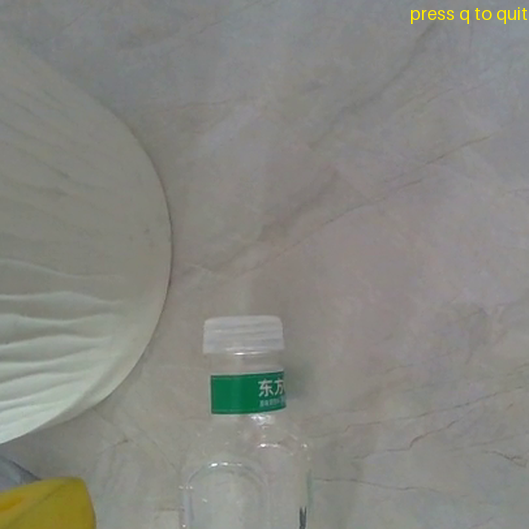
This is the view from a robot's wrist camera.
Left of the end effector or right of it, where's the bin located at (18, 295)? left
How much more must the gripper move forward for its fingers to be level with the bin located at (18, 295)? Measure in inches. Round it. 4
